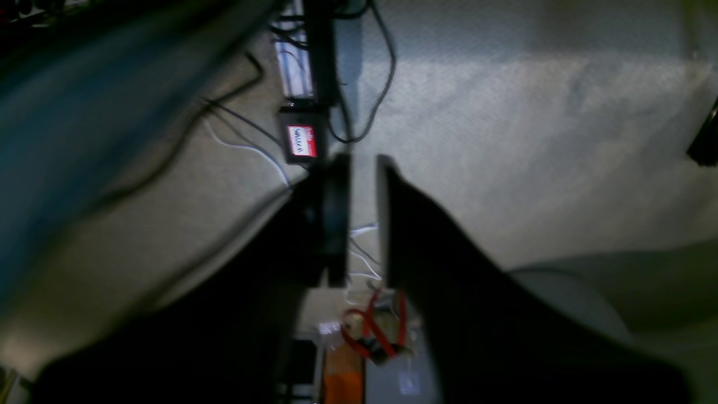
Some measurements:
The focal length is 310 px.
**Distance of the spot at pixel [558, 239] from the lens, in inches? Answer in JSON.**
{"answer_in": 40}

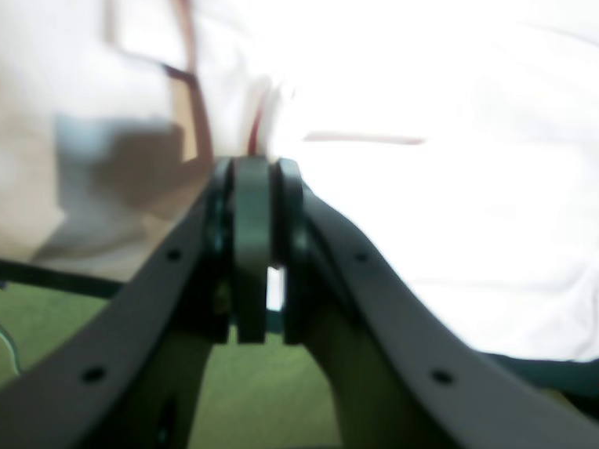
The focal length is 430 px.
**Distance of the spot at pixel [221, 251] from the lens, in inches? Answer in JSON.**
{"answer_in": 4}

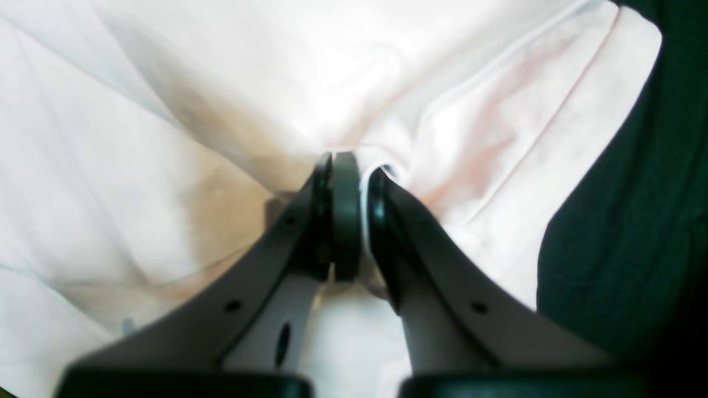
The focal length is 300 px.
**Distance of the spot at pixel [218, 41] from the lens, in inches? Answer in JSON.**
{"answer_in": 5}

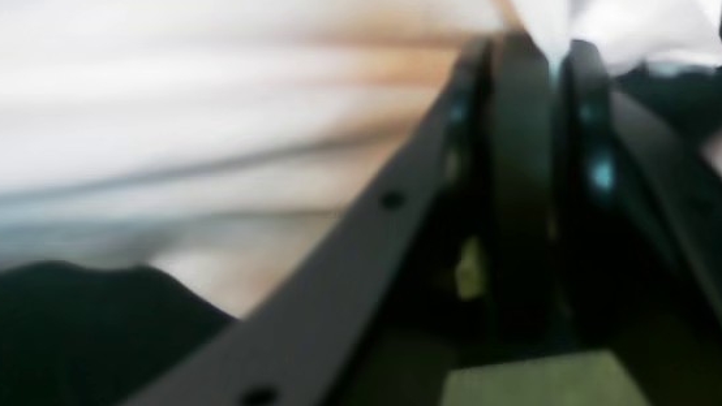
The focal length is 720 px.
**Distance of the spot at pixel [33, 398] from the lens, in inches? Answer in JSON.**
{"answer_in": 11}

